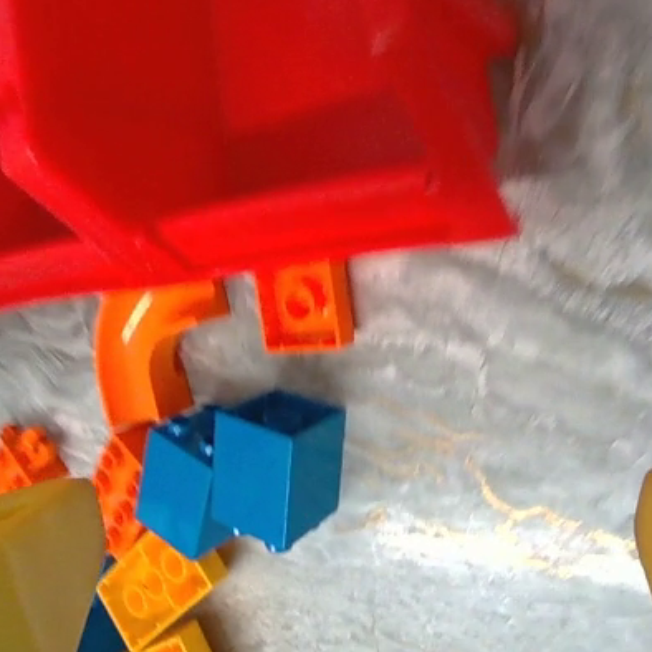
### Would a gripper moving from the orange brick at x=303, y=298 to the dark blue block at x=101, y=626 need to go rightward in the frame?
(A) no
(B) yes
A

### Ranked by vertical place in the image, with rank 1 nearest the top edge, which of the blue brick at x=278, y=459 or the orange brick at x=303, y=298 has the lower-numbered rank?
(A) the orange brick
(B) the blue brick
A

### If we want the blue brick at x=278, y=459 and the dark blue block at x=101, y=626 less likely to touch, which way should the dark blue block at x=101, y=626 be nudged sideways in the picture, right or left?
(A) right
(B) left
B

